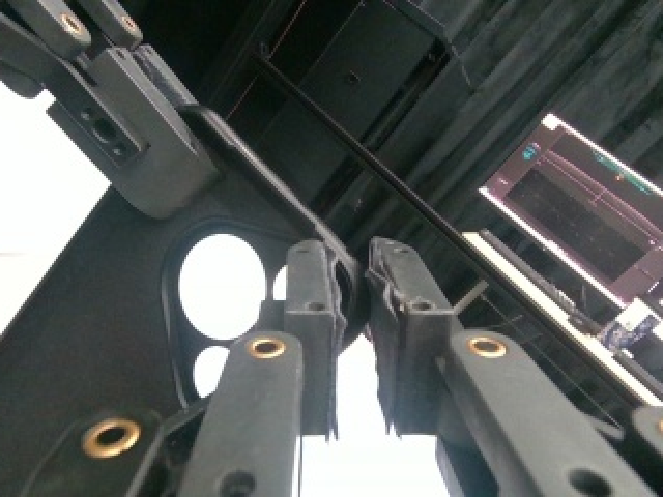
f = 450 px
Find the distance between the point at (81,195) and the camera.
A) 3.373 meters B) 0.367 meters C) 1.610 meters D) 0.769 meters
B
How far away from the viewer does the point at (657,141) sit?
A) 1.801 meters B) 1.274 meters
A
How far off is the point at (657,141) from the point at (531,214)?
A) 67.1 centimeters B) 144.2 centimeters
A
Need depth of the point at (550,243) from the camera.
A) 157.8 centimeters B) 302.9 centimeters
A
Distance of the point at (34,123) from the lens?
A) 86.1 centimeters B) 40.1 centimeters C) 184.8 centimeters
B
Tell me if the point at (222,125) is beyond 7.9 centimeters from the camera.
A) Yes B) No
A
